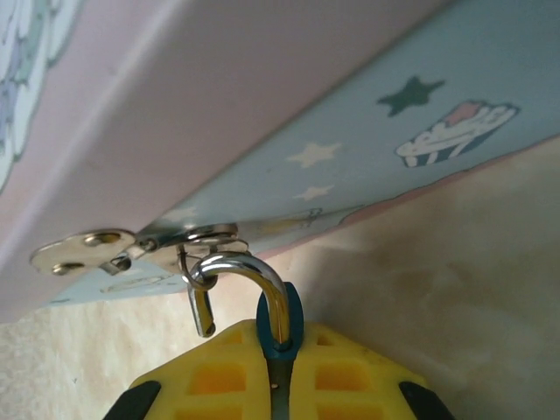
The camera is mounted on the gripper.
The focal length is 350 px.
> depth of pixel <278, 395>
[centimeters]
8.2 centimeters
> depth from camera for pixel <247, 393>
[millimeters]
61 millimeters
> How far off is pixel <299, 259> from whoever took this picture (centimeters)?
10.7 centimeters
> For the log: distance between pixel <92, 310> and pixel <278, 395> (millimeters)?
190 millimeters
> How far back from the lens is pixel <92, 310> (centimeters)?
22.5 centimeters
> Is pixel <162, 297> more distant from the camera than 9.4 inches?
No
